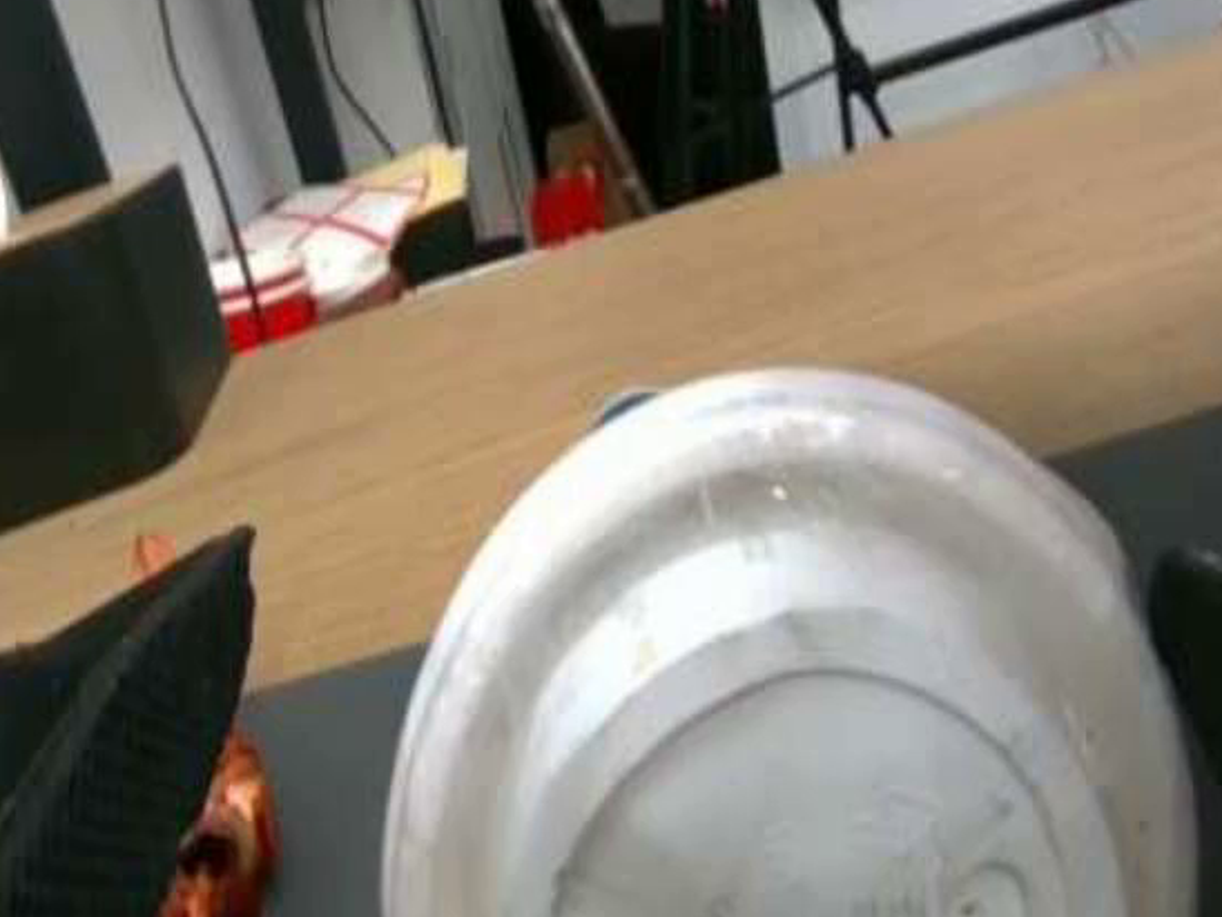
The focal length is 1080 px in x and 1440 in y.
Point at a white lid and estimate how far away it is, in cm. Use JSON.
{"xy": [781, 833], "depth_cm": 10.8}
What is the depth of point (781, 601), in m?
0.11
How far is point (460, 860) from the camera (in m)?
0.12
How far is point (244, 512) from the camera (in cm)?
36.9
